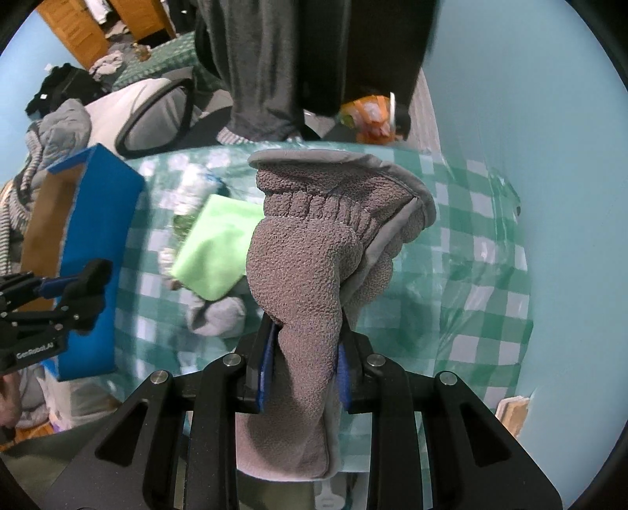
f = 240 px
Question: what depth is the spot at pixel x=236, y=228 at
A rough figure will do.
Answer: 22 centimetres.

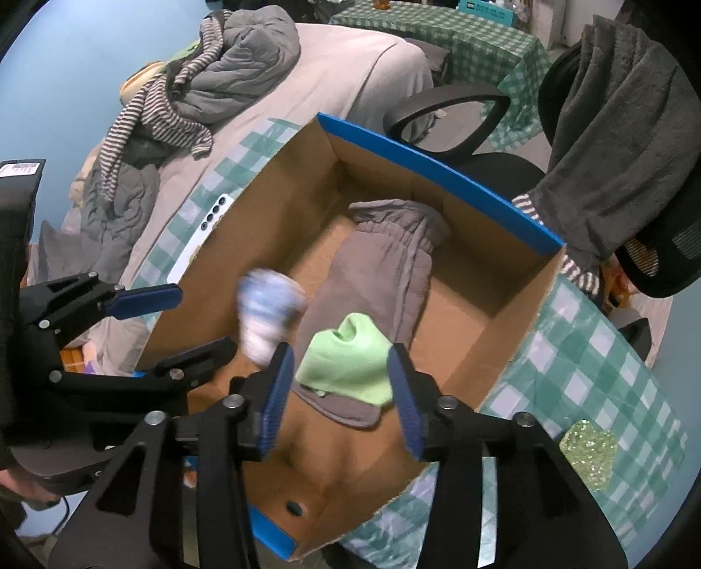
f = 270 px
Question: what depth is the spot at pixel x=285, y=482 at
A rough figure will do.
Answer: 22 centimetres.

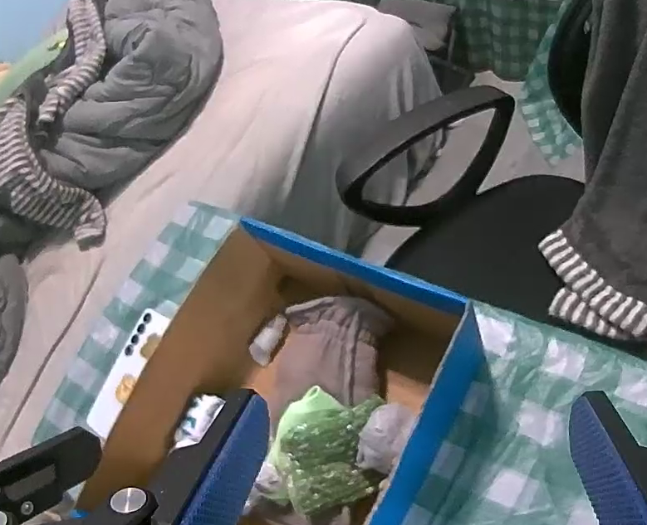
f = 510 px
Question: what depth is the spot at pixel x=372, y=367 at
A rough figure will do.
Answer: 42 centimetres.

